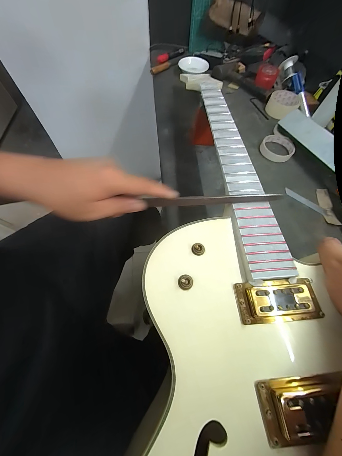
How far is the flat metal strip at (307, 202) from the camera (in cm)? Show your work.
Edges: (284, 190), (326, 213)
Real span ~ 11.1 cm
Span in the image = sqrt((326 - 284)**2 + (213 - 190)**2) = 48 px
Focal length ~ 170 px
Depth = focal length * real span / span in the image = 170 * 11.1 / 48 = 39.3 cm
